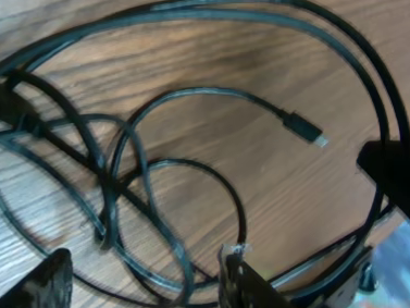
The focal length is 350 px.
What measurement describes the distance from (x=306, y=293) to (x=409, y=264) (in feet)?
2.331

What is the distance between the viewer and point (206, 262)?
0.313m

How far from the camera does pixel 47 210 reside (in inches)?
7.41

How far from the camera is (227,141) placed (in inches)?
10.65

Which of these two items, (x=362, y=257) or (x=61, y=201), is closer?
(x=61, y=201)

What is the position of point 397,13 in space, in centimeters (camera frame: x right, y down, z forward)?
(18.6, -13.8, 37.3)

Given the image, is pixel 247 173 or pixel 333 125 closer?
pixel 247 173

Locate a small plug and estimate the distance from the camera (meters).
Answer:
[305,128], 0.237 meters

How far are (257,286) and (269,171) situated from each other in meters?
0.253

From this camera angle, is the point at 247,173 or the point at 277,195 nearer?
the point at 247,173

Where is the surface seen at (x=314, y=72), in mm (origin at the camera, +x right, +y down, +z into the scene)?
(90, -69, 313)

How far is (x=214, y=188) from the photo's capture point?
282mm

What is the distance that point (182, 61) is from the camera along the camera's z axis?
0.703 feet

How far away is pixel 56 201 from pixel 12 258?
0.040m

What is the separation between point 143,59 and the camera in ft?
0.639

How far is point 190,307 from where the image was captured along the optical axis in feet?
1.052

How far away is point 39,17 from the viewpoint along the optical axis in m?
0.150

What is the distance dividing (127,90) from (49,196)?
2.89 inches
